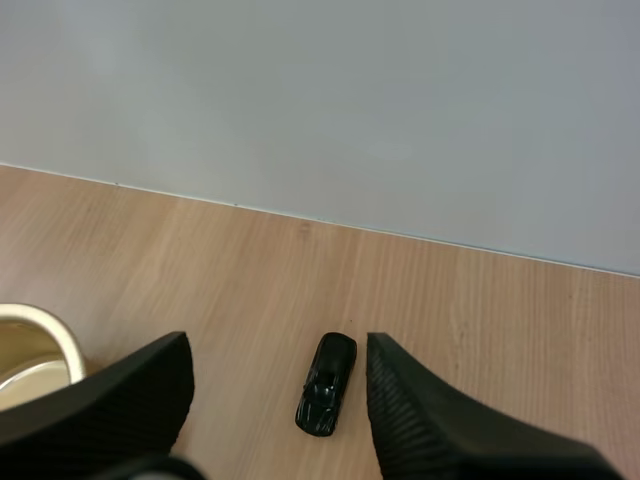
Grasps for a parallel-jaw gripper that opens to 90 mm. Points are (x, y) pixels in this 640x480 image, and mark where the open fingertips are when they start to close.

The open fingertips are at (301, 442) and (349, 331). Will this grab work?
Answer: Yes

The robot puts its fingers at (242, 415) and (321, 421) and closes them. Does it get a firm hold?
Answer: No

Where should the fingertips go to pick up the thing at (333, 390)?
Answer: [[295, 372], [362, 396]]

